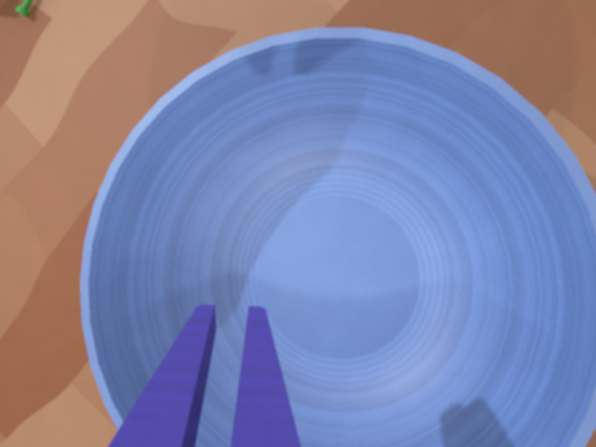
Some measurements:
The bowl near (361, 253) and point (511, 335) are 2.2 in apart.
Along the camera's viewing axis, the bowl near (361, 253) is 6.7 in out.
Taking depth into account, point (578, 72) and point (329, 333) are 5.0 in apart.
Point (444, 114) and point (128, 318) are 4.8 in apart.
